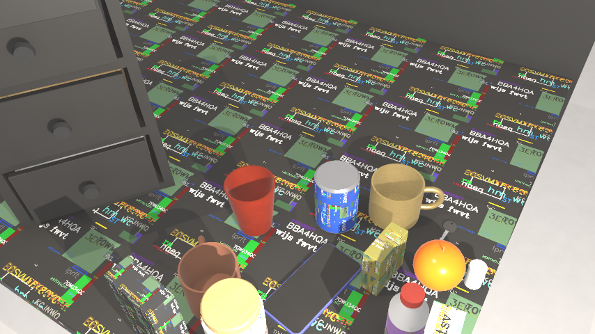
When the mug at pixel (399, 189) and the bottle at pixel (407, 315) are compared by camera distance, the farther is the mug.
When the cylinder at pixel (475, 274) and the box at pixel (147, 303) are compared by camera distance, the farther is the cylinder.
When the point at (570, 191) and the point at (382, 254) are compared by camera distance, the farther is the point at (570, 191).
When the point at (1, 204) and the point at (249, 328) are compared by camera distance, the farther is the point at (1, 204).
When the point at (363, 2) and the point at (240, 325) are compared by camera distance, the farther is the point at (363, 2).
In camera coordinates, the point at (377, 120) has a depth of 107.5 centimetres.
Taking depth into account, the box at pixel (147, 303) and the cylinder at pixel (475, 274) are 46.9 centimetres apart.
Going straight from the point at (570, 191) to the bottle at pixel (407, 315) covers 163.8 centimetres.
